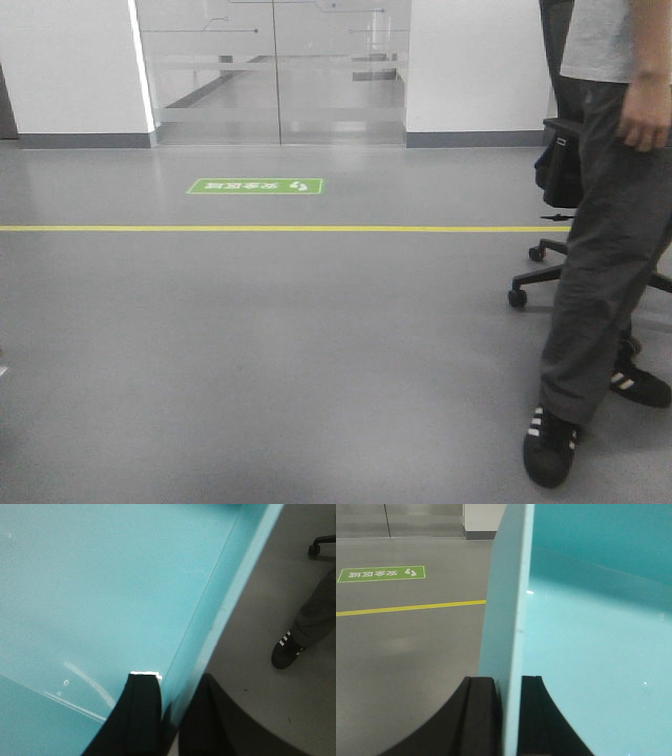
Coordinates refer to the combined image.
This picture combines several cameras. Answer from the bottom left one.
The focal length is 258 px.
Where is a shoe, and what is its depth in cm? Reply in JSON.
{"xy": [286, 652], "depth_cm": 117.4}
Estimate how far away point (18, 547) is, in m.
0.19
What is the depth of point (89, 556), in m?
0.18
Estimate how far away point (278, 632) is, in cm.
121.9
